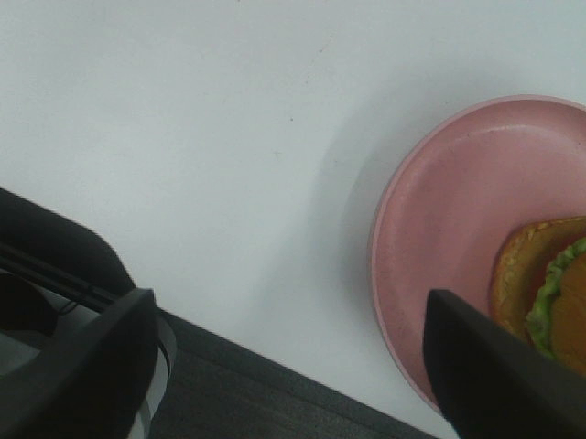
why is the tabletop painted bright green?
the tabletop isn't green, it's white or pale grey.
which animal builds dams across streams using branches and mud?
beavers build dams out of branches and mud.
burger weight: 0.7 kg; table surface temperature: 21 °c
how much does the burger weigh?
0.7 kg
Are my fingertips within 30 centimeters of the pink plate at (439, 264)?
yes
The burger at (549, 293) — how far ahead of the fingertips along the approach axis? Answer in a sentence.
Only counting the approach direction, the burger at (549, 293) is forward of the fingertip plane by 10.5 centimeters.
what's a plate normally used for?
it's used for holding and serving food.
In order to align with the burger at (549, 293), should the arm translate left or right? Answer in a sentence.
Measured against the claw, the burger at (549, 293) lies right.
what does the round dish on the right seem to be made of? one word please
plastic
